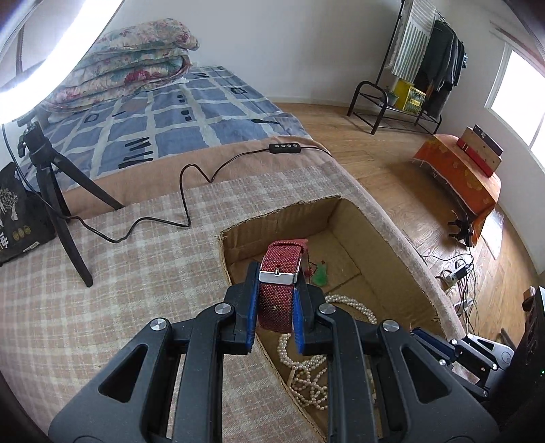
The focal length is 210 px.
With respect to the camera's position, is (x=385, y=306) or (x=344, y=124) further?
(x=344, y=124)

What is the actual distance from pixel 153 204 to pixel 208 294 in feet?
0.53

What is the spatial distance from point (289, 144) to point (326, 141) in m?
0.89

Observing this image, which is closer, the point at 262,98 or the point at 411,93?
the point at 262,98

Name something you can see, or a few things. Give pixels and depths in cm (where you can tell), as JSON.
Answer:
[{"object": "black bag", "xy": [17, 218]}, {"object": "red woven watch strap", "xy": [280, 273], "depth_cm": 10.1}, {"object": "checked blanket", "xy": [102, 307]}, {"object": "open cardboard box", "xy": [402, 269], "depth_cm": 20.4}, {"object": "tripod", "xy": [51, 184]}]

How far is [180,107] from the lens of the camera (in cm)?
56.0

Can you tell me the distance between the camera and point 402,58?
1099 mm

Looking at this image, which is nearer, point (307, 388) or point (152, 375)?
point (152, 375)

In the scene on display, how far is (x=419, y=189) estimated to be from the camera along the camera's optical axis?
1089 millimetres

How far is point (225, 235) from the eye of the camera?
20.1cm

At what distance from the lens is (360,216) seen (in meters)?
0.25

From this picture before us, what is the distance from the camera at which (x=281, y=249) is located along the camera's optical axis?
113 millimetres

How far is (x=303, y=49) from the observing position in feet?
4.02

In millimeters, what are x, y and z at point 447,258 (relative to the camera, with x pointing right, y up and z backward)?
(857, -216, -752)

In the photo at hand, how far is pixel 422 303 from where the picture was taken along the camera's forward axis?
181 mm

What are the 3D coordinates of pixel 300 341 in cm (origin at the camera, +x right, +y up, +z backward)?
(1.0, -4.5, -6.4)

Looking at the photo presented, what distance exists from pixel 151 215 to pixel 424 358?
318 millimetres

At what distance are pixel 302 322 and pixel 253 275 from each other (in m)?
0.04
